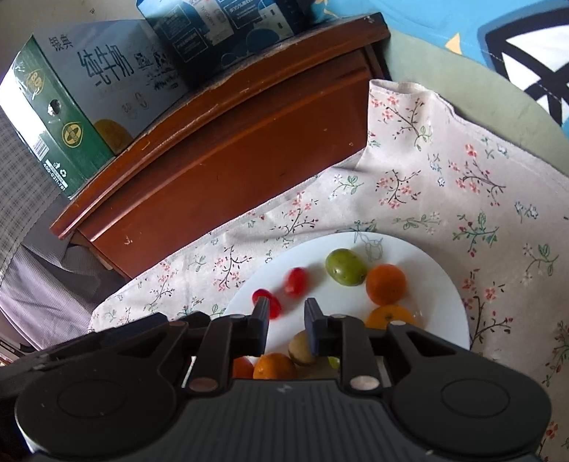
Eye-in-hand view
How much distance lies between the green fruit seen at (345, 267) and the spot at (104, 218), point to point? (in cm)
31 centimetres
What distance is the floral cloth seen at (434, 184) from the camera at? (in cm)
24 centimetres
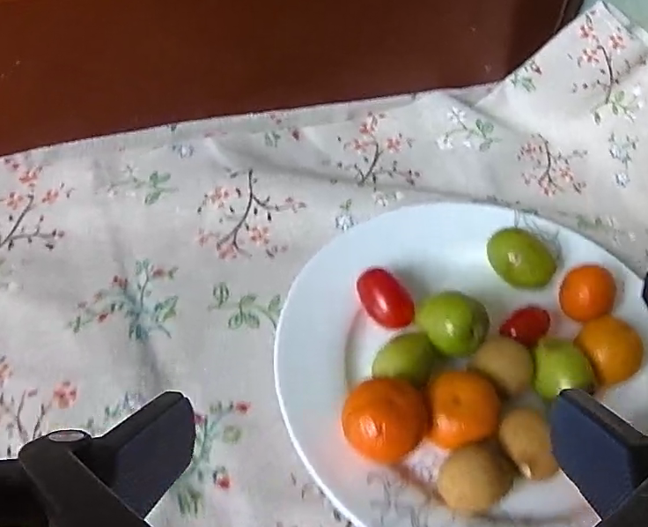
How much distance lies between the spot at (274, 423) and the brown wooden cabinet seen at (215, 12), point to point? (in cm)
21 centimetres
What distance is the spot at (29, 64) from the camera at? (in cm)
30 centimetres
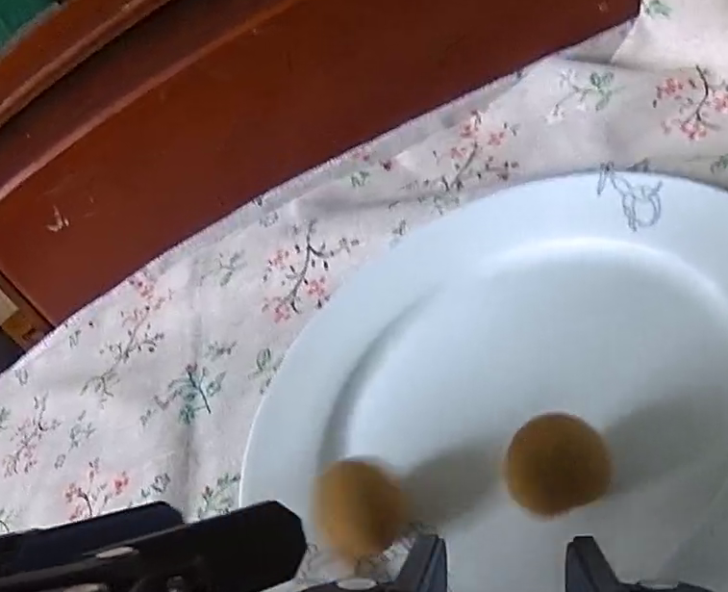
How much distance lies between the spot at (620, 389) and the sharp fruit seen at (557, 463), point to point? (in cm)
4 centimetres
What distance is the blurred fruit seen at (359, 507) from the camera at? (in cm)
20 centimetres
